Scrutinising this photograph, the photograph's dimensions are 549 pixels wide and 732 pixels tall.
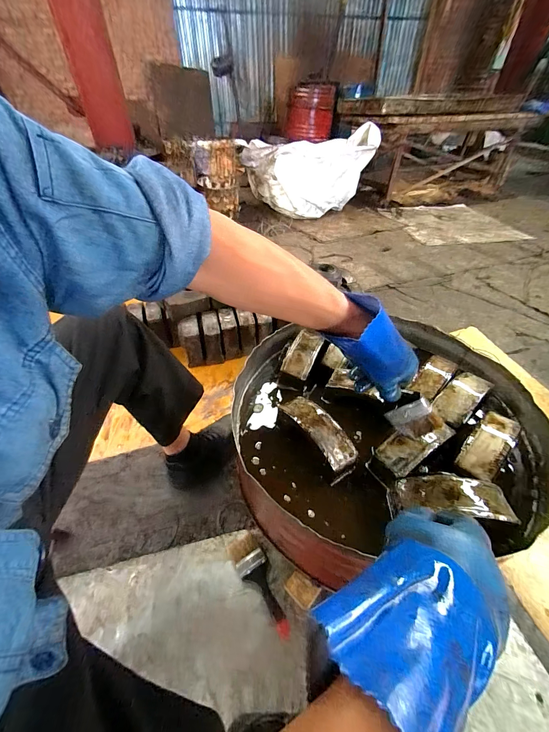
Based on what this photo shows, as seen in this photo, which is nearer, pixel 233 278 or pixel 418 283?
pixel 233 278

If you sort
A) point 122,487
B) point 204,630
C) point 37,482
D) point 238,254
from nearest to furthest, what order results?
point 37,482 < point 238,254 < point 204,630 < point 122,487

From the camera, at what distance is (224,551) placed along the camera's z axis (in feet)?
2.322

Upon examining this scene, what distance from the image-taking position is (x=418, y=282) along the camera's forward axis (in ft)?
6.135

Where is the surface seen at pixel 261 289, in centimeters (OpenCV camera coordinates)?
(-1.5, -8.7, 34.1)

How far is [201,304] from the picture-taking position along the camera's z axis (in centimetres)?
121.9

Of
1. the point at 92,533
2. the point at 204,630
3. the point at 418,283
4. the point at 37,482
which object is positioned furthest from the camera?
the point at 418,283

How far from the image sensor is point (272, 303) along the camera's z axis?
0.353 meters

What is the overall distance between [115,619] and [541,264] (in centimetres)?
284.8

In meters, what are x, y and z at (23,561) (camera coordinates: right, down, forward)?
(-0.182, 0.141, 0.215)

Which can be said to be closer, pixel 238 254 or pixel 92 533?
pixel 238 254

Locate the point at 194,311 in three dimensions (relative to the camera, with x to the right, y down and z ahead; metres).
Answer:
(-0.331, -0.223, 1.222)

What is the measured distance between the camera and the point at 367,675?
0.481 feet

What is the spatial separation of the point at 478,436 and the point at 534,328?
54.90 inches

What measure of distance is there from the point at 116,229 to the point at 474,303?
6.288 feet

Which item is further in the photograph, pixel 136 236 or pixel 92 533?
pixel 92 533

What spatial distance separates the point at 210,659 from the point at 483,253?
275.7 centimetres

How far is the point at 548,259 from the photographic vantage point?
2.074 meters

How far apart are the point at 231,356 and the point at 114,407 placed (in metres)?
0.485

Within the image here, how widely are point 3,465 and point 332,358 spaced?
1.871ft

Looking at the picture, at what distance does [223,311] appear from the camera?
1.239m

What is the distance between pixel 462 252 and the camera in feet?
7.389

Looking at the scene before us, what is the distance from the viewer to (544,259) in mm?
2064
